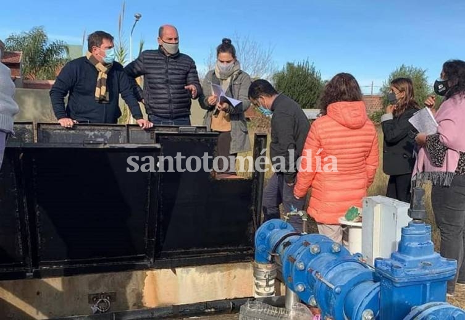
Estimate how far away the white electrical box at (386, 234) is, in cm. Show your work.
Edges: (372, 196), (372, 265)
Real span ≈ 27.6 cm
Span in pixels = 265 − 196 = 69 px
Focal length ≈ 490 px
Distance = focal length × real span ÷ span in pixels = 490 × 27.6 ÷ 69 = 196.0 cm
